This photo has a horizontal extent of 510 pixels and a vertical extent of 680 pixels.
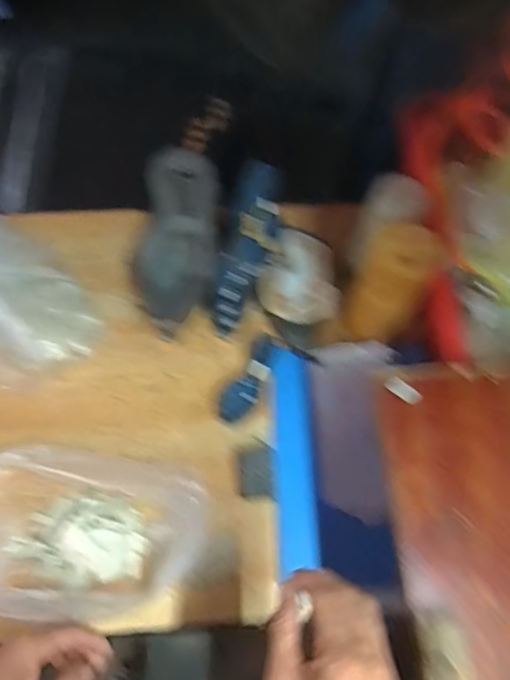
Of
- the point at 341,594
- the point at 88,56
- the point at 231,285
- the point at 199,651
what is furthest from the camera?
the point at 88,56

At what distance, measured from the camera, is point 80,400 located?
0.708 meters

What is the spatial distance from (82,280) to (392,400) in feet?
1.697

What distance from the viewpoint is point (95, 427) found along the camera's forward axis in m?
0.691

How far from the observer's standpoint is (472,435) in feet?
1.589

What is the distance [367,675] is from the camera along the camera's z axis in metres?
0.327

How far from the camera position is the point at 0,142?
1.687m

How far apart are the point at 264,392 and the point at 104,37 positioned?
1525mm

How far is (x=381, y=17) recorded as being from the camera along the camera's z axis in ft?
4.229

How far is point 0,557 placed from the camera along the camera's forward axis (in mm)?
605

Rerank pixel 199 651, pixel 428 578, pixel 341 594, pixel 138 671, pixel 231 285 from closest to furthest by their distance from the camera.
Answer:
pixel 341 594 < pixel 428 578 < pixel 231 285 < pixel 138 671 < pixel 199 651

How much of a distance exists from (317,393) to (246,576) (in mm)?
251

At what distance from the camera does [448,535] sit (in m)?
0.444

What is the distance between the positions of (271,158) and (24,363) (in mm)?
1258

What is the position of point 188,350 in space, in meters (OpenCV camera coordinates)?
(-0.095, 0.014, 0.738)

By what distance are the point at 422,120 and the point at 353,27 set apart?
881mm

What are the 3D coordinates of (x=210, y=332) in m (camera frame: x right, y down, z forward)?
(-0.064, -0.011, 0.744)

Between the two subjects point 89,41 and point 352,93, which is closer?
point 352,93

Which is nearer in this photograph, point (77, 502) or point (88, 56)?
point (77, 502)

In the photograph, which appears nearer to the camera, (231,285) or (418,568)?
(418,568)

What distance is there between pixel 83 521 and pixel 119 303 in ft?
1.002

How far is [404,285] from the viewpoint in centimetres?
61.1

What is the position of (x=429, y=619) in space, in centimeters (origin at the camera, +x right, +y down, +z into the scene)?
(13.8, 22.1, 40.6)
